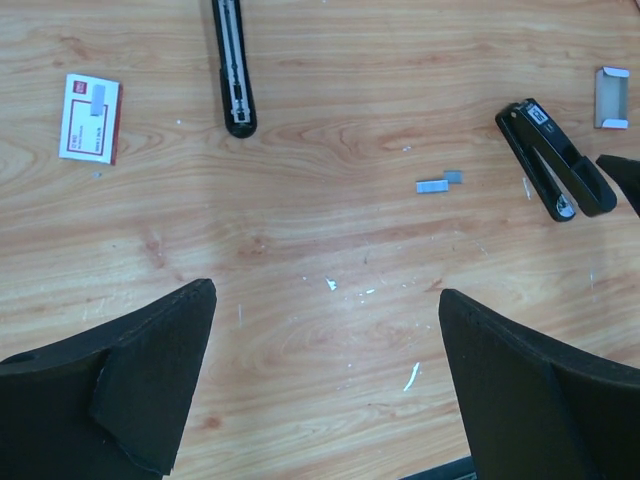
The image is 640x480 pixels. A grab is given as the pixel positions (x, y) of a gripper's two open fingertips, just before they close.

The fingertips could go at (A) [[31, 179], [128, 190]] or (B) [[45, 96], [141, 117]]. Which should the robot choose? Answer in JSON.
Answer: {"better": "B", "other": "misses"}

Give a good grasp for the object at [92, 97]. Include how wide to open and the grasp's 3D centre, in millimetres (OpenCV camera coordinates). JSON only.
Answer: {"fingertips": [[51, 115], [132, 128]], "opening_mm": 62, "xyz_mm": [-197, -102, 327]}

